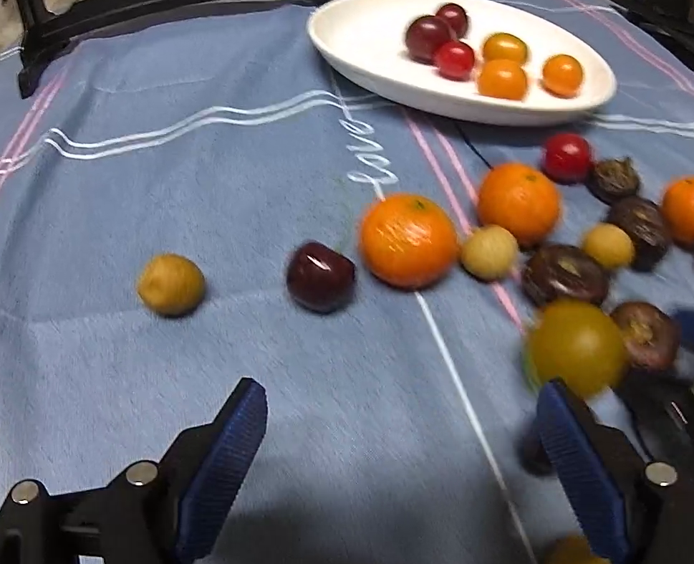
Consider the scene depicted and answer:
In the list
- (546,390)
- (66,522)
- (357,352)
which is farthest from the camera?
(357,352)

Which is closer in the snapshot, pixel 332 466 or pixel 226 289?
pixel 332 466

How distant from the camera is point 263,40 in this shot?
36.5cm

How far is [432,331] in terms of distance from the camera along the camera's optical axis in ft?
0.588

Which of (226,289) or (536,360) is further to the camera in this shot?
(226,289)

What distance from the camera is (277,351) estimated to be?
17.3cm

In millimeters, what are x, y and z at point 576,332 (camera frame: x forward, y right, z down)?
(138, 80, 18)

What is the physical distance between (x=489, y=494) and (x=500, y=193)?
133mm

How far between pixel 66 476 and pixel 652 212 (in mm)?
307

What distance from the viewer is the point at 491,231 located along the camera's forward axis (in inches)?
7.36

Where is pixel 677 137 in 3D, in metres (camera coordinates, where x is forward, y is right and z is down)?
(0.288, 0.283, -0.126)

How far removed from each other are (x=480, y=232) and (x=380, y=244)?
0.047 m

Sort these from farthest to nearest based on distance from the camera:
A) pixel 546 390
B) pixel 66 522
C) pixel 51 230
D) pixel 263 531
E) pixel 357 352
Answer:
pixel 51 230 > pixel 357 352 > pixel 263 531 > pixel 546 390 > pixel 66 522

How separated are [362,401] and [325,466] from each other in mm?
29

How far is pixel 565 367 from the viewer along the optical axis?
135 mm

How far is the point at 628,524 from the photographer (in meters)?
0.057

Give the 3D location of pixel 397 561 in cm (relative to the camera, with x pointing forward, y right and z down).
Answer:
(12.1, 1.4, 9.0)

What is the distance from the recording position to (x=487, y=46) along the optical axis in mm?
301

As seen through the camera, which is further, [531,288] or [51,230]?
[51,230]

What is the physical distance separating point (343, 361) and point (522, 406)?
7.2 cm

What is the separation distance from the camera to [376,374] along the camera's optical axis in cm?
16.7

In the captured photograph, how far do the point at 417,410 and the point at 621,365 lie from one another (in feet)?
0.260

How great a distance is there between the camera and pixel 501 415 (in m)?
0.154
